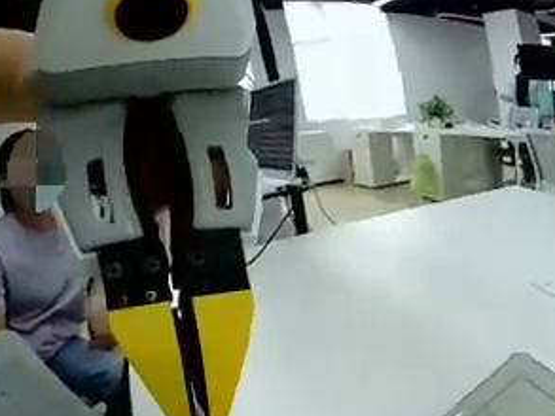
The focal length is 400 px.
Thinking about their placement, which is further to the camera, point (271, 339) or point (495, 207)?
point (495, 207)

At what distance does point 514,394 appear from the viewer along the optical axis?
244 millimetres

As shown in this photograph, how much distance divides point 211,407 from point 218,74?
11.4cm

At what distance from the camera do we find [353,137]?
5.057 meters

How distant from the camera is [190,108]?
5.78 inches

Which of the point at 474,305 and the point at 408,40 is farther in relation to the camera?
the point at 408,40

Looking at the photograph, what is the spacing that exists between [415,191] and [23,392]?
4.341 metres

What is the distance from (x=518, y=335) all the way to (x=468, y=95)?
5.841 metres

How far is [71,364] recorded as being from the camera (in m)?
0.972

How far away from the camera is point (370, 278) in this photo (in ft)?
2.057

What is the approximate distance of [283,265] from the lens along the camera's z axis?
2.399ft

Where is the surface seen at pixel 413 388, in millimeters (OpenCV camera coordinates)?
(144, 169, 353)

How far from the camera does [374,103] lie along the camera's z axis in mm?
5039

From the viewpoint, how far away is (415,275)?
62.0 centimetres

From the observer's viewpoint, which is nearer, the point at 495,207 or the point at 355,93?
the point at 495,207

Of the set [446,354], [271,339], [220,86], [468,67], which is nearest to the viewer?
[220,86]

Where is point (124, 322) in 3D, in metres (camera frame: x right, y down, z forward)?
(-0.046, 0.034, 0.111)

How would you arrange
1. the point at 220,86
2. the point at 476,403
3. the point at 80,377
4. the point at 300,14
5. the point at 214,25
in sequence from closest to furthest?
the point at 214,25 → the point at 220,86 → the point at 476,403 → the point at 80,377 → the point at 300,14

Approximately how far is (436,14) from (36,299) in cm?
599.5

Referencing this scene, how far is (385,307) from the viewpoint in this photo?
528mm

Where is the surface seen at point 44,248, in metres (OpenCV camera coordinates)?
(-0.661, 0.098, 1.000)

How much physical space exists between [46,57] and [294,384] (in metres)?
0.372

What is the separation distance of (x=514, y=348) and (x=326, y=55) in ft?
16.032
